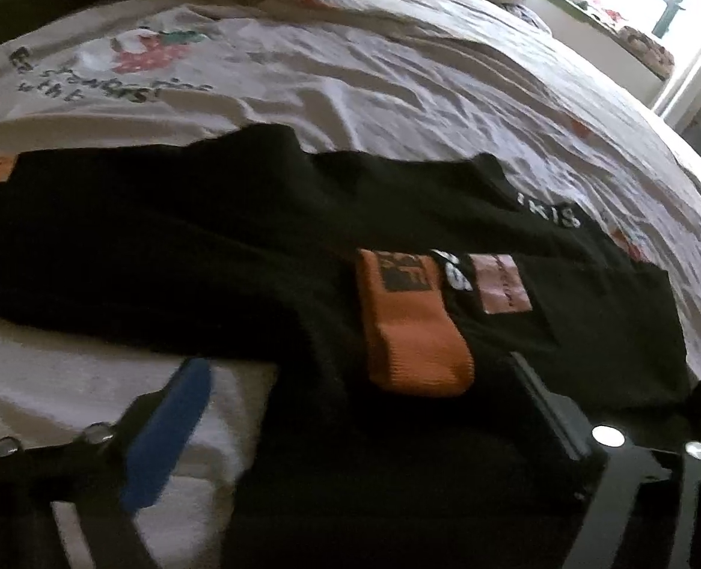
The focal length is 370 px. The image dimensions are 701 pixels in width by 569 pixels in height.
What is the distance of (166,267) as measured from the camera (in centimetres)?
17.0

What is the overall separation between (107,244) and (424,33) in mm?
511

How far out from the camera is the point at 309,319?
166mm

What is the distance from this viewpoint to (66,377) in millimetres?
127

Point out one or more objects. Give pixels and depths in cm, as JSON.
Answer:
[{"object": "orange cuff", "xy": [412, 340], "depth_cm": 18.0}, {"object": "black sweatshirt", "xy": [208, 250], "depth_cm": 18.2}]

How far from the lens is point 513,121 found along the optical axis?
1.341 feet

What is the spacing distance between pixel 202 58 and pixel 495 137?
323 millimetres

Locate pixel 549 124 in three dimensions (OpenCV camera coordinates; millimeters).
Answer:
(284, -222, 436)

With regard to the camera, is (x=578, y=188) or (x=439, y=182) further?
(x=578, y=188)

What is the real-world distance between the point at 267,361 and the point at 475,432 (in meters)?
0.109

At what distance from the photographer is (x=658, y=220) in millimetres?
417

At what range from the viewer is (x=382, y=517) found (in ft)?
0.416

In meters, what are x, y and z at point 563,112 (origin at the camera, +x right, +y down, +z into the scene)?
(0.337, -0.264, 0.466)

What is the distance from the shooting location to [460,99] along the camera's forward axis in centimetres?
38.7

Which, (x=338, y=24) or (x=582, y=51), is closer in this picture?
(x=338, y=24)

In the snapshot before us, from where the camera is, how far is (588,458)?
0.207 ft

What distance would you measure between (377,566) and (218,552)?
2.43 inches

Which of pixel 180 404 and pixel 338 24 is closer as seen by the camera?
pixel 180 404
